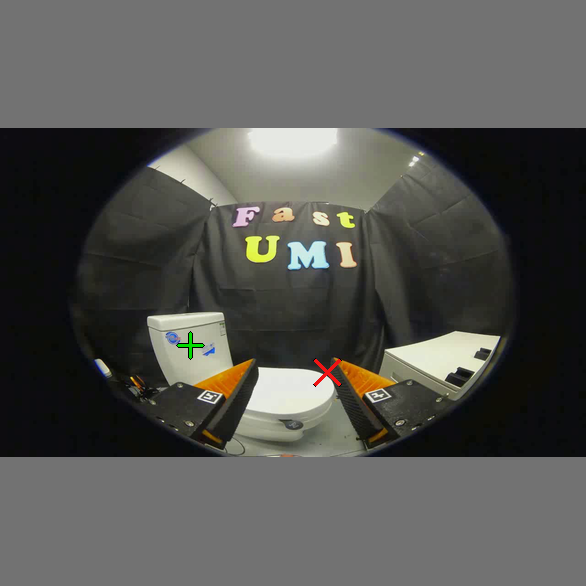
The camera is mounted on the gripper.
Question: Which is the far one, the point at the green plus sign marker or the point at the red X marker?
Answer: the point at the red X marker

